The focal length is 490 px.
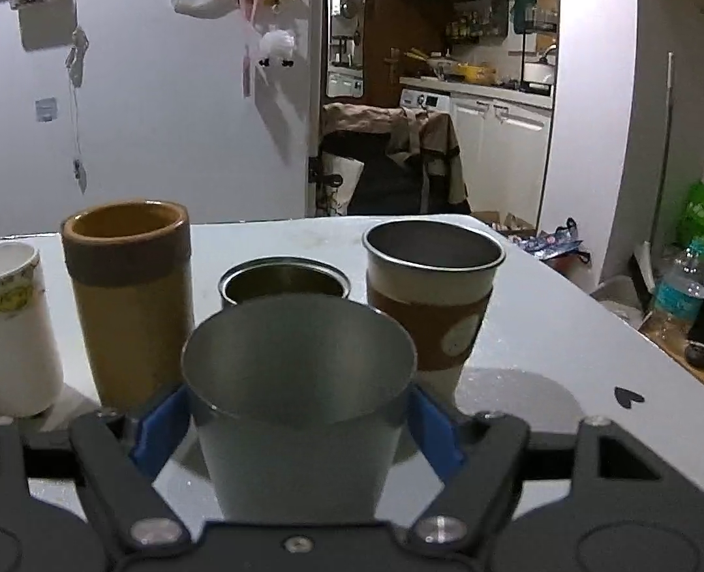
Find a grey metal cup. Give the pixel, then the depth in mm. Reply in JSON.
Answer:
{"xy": [296, 407], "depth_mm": 168}

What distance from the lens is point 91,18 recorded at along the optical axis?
0.88 meters

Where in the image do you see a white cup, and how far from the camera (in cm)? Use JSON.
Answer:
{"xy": [6, 329], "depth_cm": 21.3}

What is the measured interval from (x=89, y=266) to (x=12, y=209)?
1.09 m

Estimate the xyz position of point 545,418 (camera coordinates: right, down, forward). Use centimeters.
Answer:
(12.8, 8.6, 29.2)

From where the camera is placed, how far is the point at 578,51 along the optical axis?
4.955ft

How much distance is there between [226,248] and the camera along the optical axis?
527 millimetres

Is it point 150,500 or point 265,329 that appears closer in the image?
point 150,500

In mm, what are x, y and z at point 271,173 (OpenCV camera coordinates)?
(-198, -282, 1178)

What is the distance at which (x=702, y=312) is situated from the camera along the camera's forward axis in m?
1.22

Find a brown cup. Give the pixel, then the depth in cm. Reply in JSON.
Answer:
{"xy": [130, 309], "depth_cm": 22.9}

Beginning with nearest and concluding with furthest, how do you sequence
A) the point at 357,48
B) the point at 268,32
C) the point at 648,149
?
the point at 268,32 < the point at 648,149 < the point at 357,48

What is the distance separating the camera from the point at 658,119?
1350 millimetres

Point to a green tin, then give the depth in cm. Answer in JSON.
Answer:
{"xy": [283, 280], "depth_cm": 28.3}

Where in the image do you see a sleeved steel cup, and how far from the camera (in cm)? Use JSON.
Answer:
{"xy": [433, 302], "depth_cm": 25.2}

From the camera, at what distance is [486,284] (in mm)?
256

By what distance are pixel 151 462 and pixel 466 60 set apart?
3429mm

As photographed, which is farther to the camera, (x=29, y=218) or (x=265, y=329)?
(x=29, y=218)

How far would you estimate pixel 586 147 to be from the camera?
5.177 ft

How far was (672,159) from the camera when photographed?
1.43 meters

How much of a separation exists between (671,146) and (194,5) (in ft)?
5.20

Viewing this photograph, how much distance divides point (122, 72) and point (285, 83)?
1.304ft
